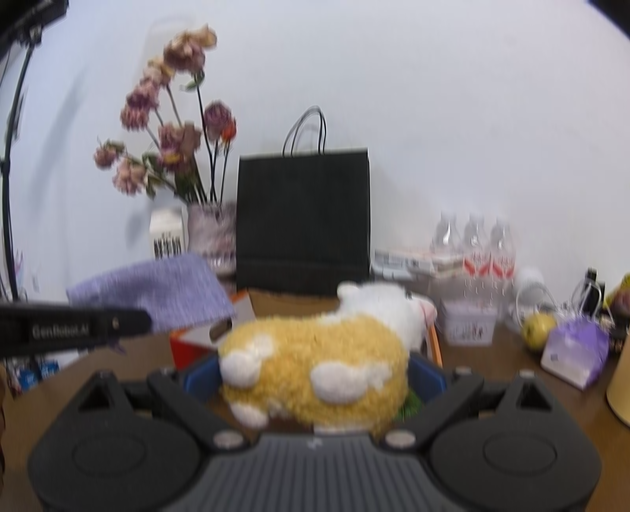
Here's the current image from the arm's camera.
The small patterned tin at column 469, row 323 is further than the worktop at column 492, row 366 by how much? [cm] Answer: about 7.2 centimetres
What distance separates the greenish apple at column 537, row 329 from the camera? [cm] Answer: about 38.9 centimetres
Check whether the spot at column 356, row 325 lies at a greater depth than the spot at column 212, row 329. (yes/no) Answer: no
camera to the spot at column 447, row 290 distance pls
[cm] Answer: about 53.1 centimetres
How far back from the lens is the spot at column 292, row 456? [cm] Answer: about 5.0 centimetres
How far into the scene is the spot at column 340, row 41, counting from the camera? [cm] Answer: about 49.5 centimetres
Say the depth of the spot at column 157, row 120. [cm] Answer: about 63.4 centimetres
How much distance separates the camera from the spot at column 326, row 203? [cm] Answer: about 49.2 centimetres
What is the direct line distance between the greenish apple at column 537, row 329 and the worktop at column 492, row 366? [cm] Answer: about 11.5 centimetres
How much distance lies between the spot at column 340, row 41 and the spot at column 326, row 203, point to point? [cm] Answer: about 41.4 centimetres
